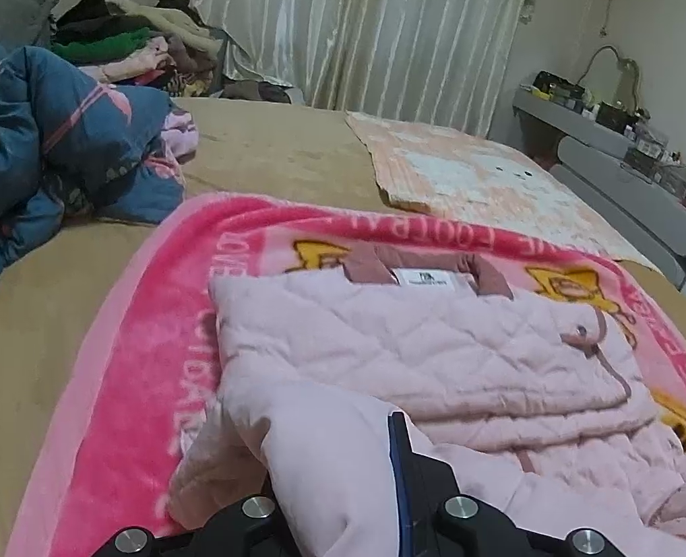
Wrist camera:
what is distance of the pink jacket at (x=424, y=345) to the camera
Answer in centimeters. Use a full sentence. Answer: The distance between the lens and the pink jacket at (x=424, y=345) is 37.0 centimeters.
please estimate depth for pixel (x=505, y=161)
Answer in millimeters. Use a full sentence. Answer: The range from the camera to pixel (x=505, y=161) is 1423 millimeters.
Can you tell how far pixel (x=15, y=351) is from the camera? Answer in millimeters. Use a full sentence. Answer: Pixel (x=15, y=351) has a depth from the camera of 379 millimeters.
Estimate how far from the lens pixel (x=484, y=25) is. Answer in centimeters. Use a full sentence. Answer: The distance from the camera to pixel (x=484, y=25) is 231.0 centimeters.
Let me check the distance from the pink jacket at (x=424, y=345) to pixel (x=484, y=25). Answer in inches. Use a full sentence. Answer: The pink jacket at (x=424, y=345) and pixel (x=484, y=25) sit about 109.4 inches from each other.
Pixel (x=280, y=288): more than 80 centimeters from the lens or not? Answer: No.
